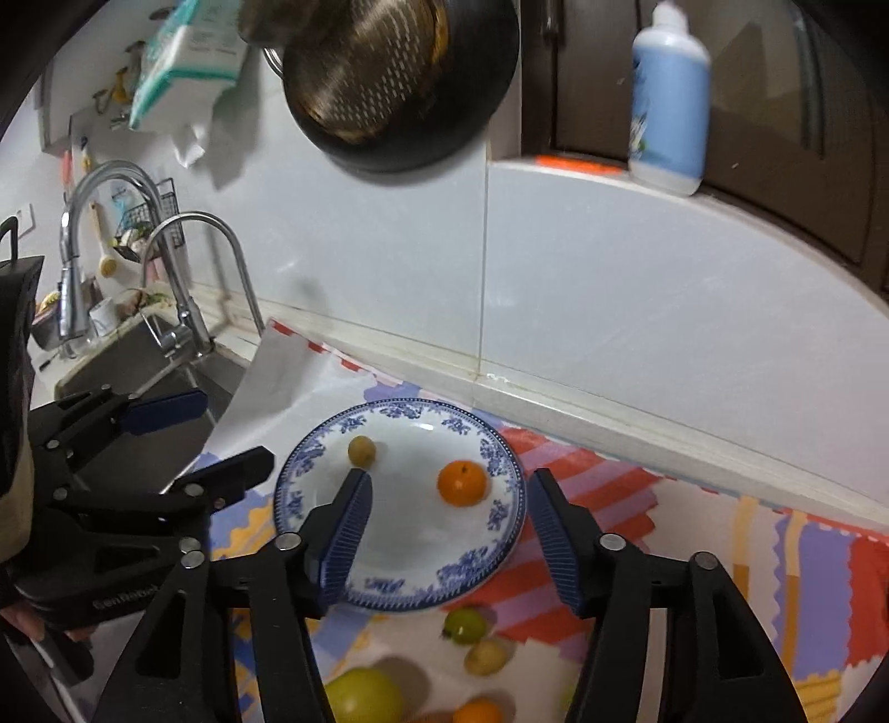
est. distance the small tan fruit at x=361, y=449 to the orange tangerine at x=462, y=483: 10 centimetres.
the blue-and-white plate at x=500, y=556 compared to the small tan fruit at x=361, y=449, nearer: The blue-and-white plate.
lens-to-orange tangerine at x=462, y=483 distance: 26 centimetres.
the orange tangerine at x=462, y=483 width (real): 4 centimetres.
